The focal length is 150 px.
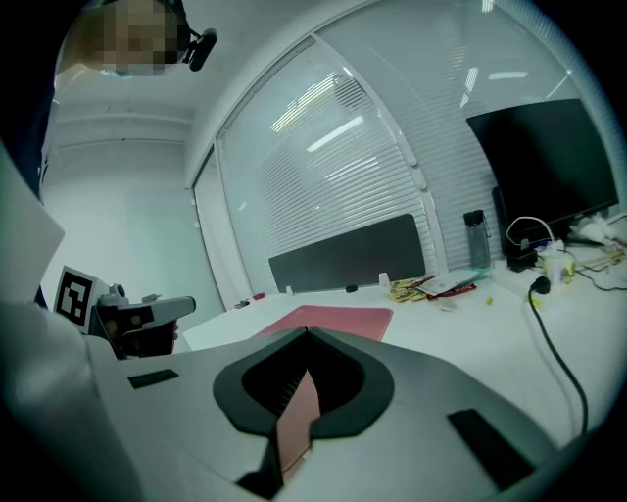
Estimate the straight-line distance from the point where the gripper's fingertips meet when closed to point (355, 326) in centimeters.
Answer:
32.5

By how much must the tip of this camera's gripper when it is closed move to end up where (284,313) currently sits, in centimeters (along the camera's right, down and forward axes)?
(-11.0, 20.7, 50.5)

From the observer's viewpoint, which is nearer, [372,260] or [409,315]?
[409,315]

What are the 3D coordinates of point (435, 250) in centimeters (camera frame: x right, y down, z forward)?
(45.7, -1.1, 44.9)

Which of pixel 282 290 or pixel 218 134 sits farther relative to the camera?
pixel 218 134

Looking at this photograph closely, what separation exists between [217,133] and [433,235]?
187.9cm

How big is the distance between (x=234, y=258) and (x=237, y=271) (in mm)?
165

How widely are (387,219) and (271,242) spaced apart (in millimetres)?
677

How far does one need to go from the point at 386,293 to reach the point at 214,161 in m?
2.074

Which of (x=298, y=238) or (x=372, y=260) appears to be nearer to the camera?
(x=372, y=260)

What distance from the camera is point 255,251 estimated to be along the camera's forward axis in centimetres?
103.1

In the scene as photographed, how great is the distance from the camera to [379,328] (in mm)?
318

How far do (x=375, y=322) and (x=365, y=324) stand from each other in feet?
0.087

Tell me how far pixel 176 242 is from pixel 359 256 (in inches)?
79.04

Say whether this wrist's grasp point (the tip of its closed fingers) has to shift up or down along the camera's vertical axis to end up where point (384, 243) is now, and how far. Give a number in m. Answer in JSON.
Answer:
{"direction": "up", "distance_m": 0.091}

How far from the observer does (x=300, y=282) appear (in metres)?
0.808

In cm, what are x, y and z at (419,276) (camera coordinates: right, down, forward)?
(40.7, 8.8, 47.7)

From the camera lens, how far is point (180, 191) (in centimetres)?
153.2

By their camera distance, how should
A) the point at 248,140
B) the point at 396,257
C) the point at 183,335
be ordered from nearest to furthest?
the point at 396,257 → the point at 183,335 → the point at 248,140

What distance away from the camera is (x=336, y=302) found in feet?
1.878

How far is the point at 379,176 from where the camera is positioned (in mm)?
519

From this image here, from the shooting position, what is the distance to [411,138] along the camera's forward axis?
0.410 meters

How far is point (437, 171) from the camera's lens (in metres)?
0.394

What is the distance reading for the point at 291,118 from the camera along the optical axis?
2.204 feet

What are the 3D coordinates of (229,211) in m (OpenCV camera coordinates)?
(-0.697, -0.362, 1.141)

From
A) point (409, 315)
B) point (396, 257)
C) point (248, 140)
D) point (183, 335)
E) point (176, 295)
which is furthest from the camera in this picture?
point (176, 295)

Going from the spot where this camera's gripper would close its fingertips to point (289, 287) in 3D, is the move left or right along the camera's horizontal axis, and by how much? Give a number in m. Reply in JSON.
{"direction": "left", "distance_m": 0.123}
